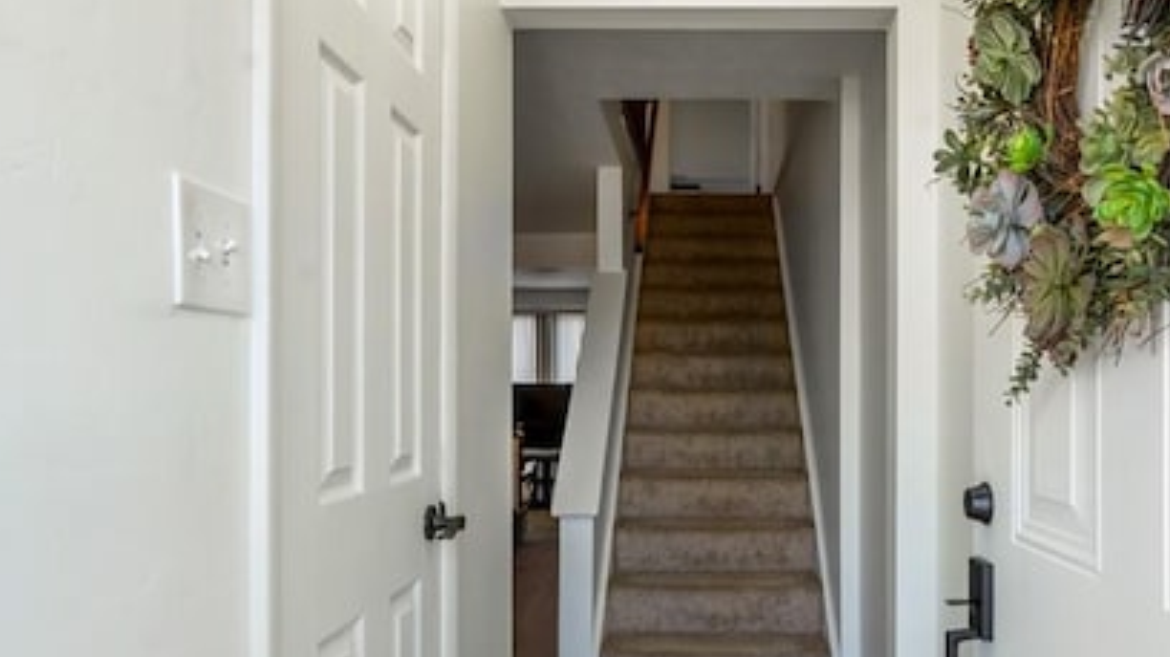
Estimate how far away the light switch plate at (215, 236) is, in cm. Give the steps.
Opposite edges: (209, 186), (210, 313)
Physical size ≈ 13.0 cm
Apparent size = √((210 − 209)² + (313 − 186)²) = 127 px
Focal length ≈ 870 px
Distance from the camera = focal length × physical size ÷ apparent size = 870 × 13.0 ÷ 127 = 89.1 cm
